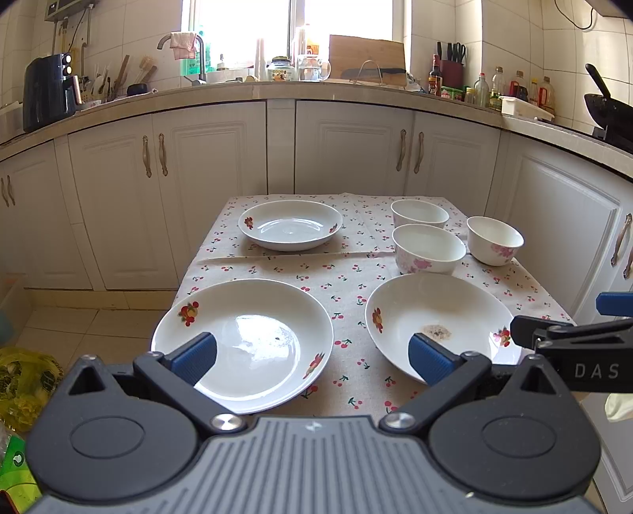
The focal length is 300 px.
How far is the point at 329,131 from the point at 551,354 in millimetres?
885

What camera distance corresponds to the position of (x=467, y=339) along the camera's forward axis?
29.9 centimetres

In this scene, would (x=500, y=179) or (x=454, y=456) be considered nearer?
(x=454, y=456)

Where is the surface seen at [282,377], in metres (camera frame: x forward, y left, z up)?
(0.266, 0.030, -0.105)

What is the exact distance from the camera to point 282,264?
442 mm

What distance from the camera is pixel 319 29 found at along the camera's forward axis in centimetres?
107.2

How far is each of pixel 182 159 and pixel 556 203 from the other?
1.185 metres

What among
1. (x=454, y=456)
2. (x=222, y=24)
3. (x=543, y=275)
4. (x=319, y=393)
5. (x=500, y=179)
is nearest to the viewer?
(x=454, y=456)

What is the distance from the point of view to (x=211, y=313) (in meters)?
0.329

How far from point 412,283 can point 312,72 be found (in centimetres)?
76.1

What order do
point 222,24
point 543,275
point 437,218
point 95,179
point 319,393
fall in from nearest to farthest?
point 319,393
point 437,218
point 543,275
point 95,179
point 222,24

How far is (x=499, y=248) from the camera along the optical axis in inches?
15.94

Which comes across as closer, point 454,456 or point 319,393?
point 454,456

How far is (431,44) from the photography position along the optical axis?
107.1 cm

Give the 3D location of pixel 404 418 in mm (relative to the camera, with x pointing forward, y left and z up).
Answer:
(61, -21, -36)

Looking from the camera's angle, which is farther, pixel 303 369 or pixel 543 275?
pixel 543 275

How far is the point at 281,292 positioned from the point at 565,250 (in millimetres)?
843

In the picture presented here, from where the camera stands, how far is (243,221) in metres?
0.511

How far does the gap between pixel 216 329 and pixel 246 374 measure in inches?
2.89

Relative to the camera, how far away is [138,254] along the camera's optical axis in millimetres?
996

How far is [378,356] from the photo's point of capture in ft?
0.958

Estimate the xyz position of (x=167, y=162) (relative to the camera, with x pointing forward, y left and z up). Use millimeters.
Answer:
(836, 478, 339)

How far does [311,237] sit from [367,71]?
3.293 ft
